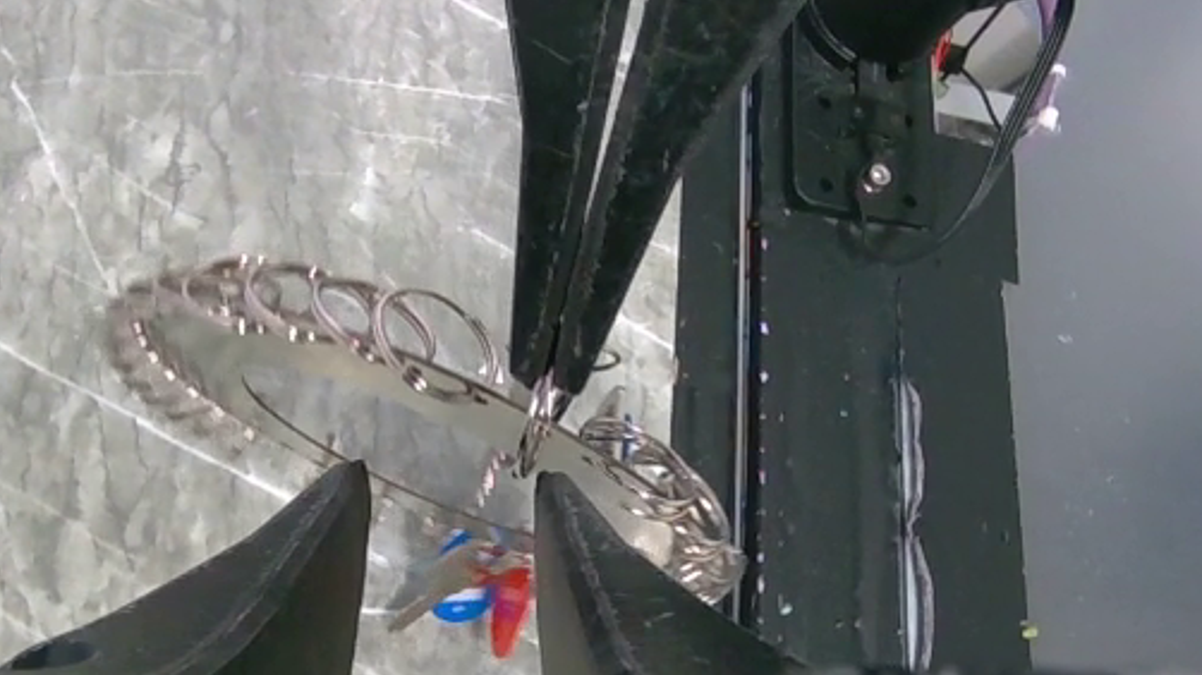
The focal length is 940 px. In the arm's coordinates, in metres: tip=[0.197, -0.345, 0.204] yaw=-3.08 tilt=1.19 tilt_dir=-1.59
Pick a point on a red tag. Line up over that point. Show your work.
Red tag: pixel (504, 630)
Spot straight below the gripper: (373, 589)
Error right in the image ≈ 0.045 m
Error up in the image ≈ -0.013 m
Image right, in the arm's axes = (cos(yaw), sin(yaw)) = (cos(-3.08), sin(-3.08)) = (-0.998, -0.062)
Image up, in the arm's axes = (-sin(yaw), cos(yaw)) = (0.062, -0.998)
Move = error right × image right + error up × image up = 0.045 × (-0.998, -0.062) + (-0.013) × (0.062, -0.998) = (-0.046, 0.010) m
Goal = tip + move = (0.197, -0.345) + (-0.046, 0.010) = (0.151, -0.335) m
Distance to move = √((-0.046)² + 0.010²) = 0.047 m
Lined up to begin with (within 0.02 m)? 0.047 ≥ 0.02, so no
